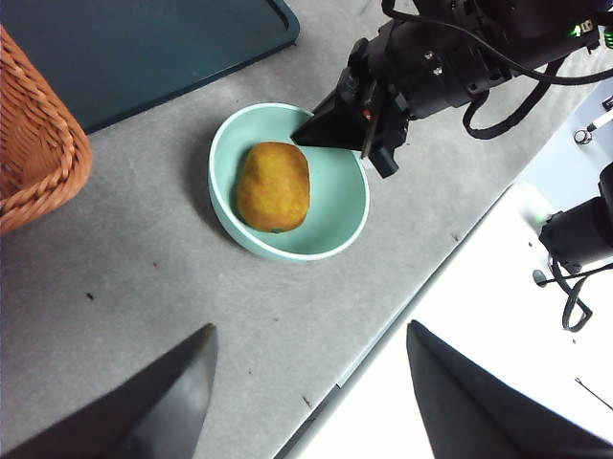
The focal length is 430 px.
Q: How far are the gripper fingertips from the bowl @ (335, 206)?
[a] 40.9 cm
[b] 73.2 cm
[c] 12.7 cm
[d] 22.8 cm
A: [d] 22.8 cm
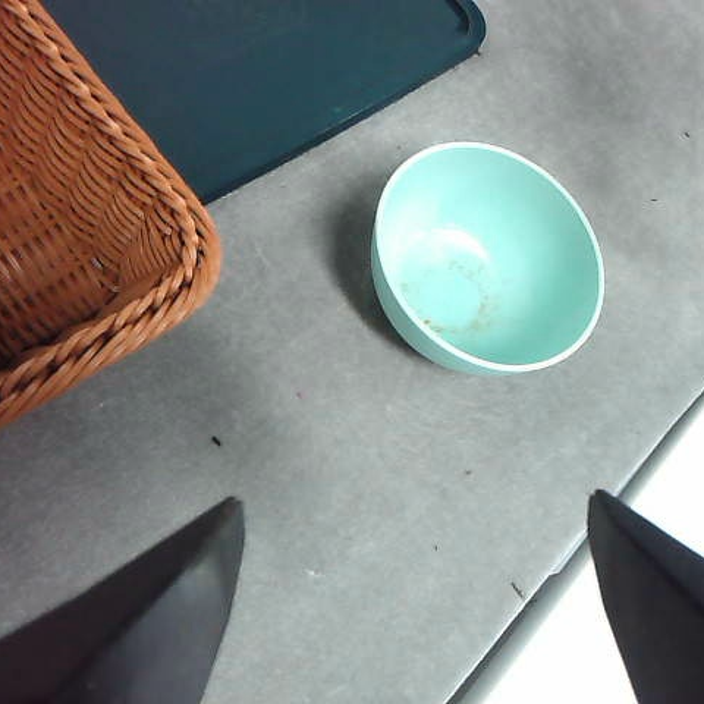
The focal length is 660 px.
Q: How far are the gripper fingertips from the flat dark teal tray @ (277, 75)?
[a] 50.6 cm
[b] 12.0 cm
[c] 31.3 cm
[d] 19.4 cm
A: [c] 31.3 cm
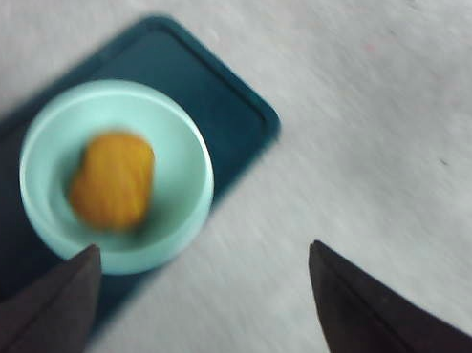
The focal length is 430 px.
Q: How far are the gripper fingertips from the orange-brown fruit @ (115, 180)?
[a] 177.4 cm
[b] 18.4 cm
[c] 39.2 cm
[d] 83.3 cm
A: [b] 18.4 cm
